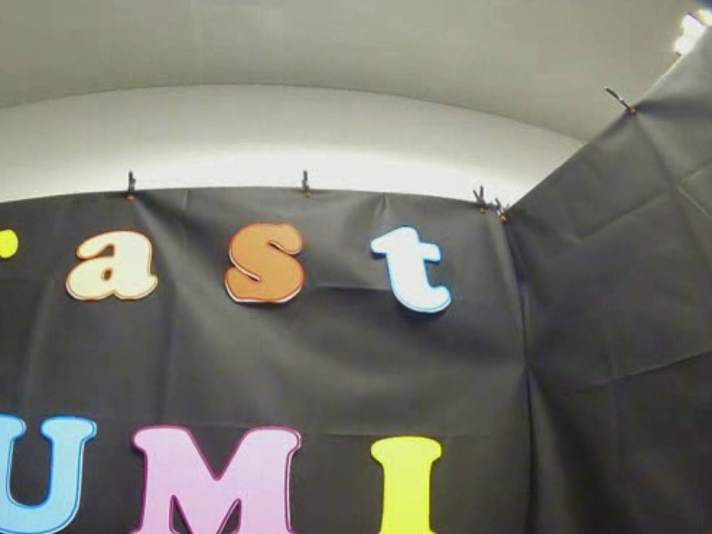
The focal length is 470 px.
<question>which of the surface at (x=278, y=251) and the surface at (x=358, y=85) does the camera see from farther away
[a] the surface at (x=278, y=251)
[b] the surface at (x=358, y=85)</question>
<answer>[b]</answer>
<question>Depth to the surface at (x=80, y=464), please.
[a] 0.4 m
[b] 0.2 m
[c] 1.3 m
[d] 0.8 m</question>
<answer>[d]</answer>
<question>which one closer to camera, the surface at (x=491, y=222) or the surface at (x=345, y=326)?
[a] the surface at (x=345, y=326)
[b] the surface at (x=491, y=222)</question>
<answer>[a]</answer>
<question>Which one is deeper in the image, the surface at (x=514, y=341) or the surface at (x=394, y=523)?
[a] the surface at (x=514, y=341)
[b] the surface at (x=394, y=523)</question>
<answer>[a]</answer>
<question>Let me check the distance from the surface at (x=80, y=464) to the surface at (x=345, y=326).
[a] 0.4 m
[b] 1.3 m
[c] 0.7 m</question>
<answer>[c]</answer>
